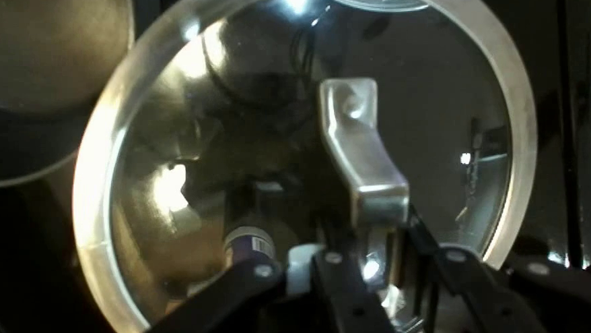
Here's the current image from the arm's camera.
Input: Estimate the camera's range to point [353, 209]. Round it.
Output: I'd estimate 14 cm.
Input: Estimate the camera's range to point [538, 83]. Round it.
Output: I'd estimate 40 cm.
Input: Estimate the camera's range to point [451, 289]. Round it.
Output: I'd estimate 11 cm.
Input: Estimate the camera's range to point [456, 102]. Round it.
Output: I'd estimate 20 cm.
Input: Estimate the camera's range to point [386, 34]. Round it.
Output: I'd estimate 18 cm.
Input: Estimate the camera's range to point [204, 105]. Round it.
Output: I'd estimate 18 cm.
